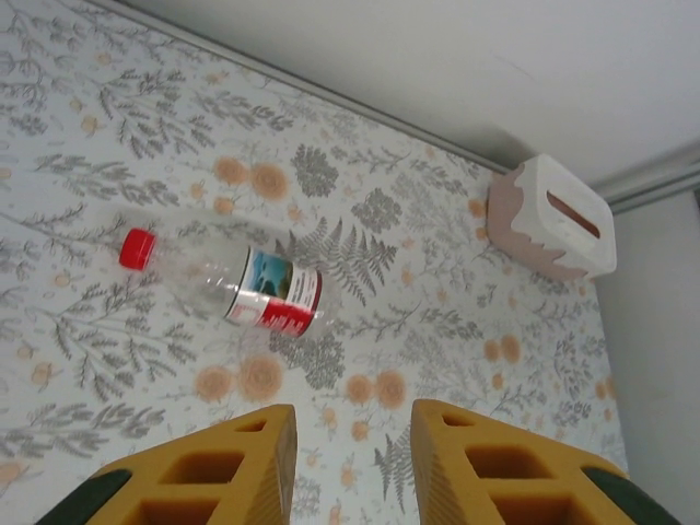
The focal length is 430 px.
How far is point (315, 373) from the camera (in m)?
0.413
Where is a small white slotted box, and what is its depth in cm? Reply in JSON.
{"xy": [548, 219], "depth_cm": 56.0}
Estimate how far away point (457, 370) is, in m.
0.516
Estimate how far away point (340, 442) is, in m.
0.409
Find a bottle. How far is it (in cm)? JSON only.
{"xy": [244, 284], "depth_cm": 33.2}
